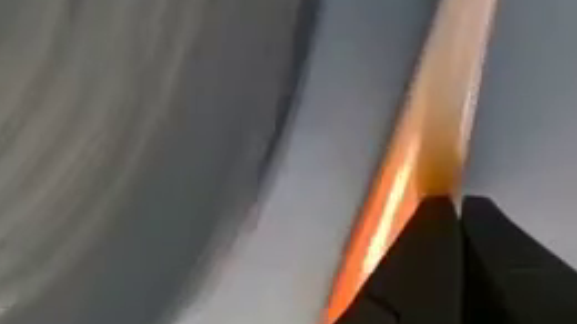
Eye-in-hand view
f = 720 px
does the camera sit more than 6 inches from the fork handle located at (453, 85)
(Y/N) N
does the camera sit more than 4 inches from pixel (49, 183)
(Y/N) Y
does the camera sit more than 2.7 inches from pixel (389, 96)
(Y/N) Y
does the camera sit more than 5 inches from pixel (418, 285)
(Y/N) N
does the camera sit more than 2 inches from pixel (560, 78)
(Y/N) Y
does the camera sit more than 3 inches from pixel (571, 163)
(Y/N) Y
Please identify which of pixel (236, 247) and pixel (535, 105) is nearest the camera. Pixel (535, 105)
